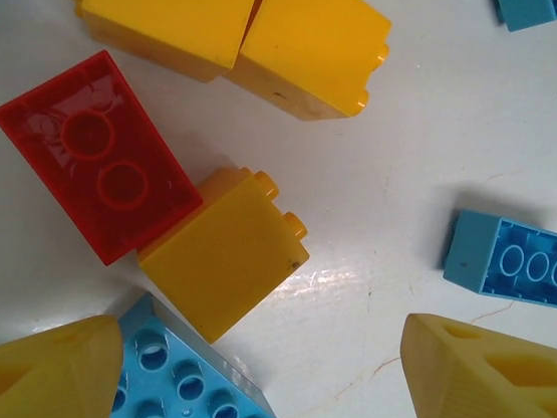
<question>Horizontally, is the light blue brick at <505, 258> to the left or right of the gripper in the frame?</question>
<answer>right</answer>
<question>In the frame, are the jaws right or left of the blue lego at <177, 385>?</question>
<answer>right</answer>
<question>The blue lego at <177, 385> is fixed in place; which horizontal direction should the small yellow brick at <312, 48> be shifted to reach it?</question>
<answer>left</answer>
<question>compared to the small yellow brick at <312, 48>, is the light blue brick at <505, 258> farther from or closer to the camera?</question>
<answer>farther</answer>
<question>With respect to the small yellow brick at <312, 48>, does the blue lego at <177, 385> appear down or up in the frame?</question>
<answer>down</answer>
